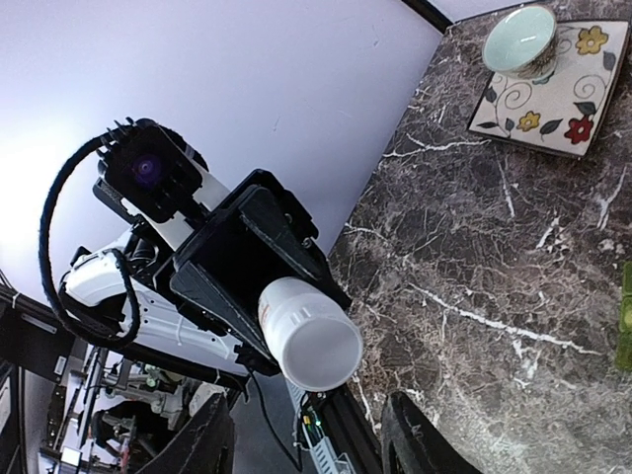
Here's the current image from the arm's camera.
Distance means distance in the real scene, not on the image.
distance from the spot at 100,40 to the spot at 130,26 is roughly 6.8 centimeters
Measured from the camera, the closer of the spot at 431,373 and the spot at 100,40 is the spot at 431,373.
When the spot at 130,26 and the spot at 555,240 are compared by camera distance, the farther is the spot at 130,26.
Between the spot at 449,118 and the spot at 199,287, the one lying at greater depth is the spot at 449,118.
In this image, the depth of the spot at 154,91 is roughly 56.4 centimeters.
